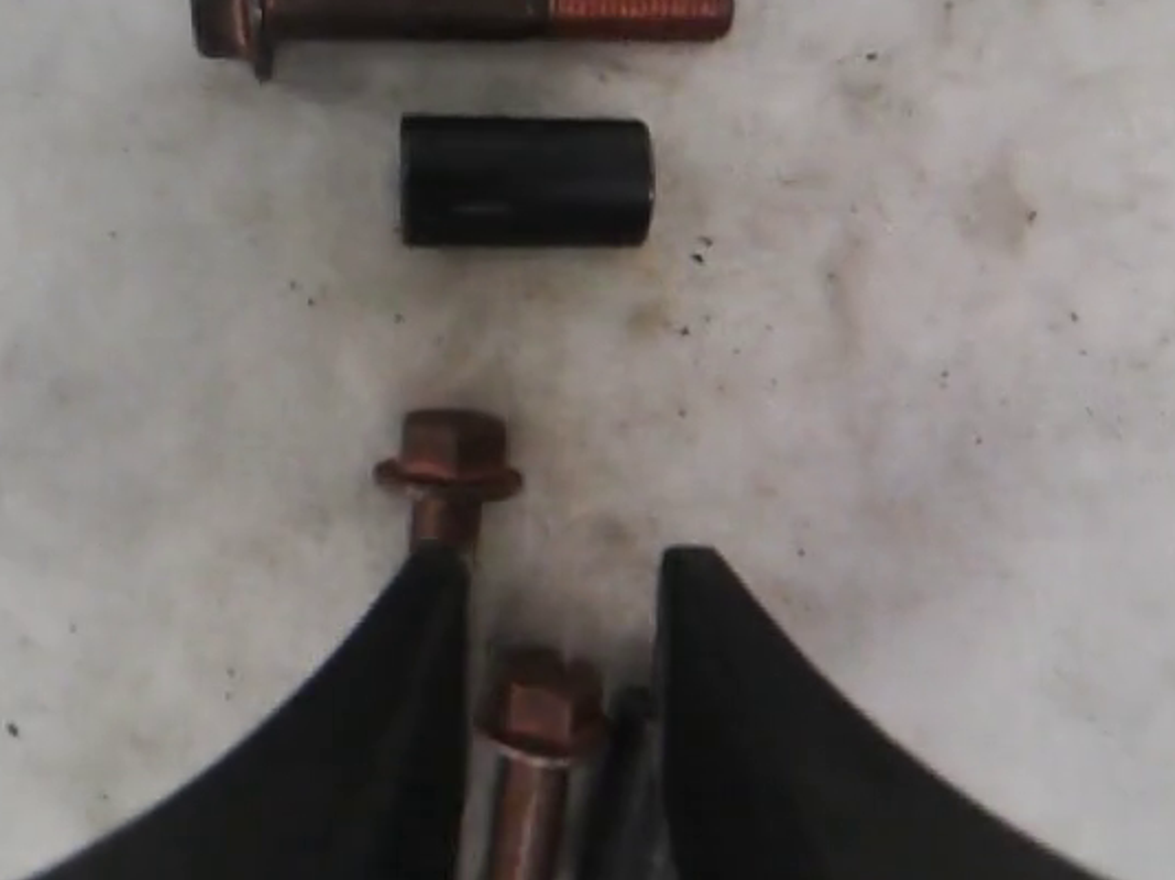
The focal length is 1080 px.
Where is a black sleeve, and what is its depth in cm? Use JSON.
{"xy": [526, 177], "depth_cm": 14.3}
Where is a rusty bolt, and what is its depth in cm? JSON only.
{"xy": [540, 711], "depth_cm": 14.6}
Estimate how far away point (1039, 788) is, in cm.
16.8
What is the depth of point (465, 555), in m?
0.148
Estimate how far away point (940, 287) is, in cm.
16.5
